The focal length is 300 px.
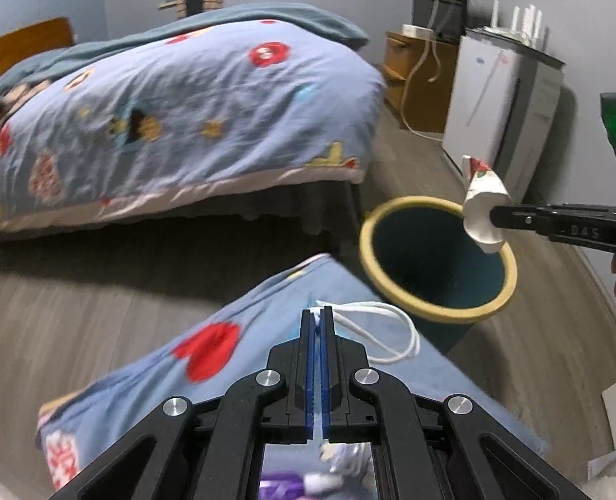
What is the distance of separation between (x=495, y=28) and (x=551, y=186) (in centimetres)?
63.3

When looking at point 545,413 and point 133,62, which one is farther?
point 133,62

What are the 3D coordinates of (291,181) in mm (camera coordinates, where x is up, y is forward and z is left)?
(111, 476, 27)

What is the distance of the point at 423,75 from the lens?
3.867 ft

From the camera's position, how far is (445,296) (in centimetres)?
60.7

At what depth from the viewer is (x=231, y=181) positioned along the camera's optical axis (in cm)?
50.5

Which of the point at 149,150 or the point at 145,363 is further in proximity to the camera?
the point at 149,150

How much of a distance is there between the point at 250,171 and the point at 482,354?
2.024 ft

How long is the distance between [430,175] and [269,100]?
0.840m

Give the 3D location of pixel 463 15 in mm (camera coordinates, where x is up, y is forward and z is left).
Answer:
(999, 850, -650)

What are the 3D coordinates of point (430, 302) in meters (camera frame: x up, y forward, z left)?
(-0.120, 0.637, -0.278)

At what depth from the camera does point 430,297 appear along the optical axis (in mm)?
638

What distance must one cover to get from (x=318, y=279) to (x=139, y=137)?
1.540 feet

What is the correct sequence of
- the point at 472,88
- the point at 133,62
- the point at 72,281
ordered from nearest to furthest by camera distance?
1. the point at 133,62
2. the point at 72,281
3. the point at 472,88

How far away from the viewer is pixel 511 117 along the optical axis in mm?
703

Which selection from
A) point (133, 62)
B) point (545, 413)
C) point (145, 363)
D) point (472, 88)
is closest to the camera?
point (145, 363)

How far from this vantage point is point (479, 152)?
2.871 feet

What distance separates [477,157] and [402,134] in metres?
0.562

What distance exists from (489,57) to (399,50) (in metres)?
0.708

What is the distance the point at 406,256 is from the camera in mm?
582

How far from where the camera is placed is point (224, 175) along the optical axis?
50.6 cm

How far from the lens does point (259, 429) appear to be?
6.2 cm

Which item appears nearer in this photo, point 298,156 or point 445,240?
point 298,156
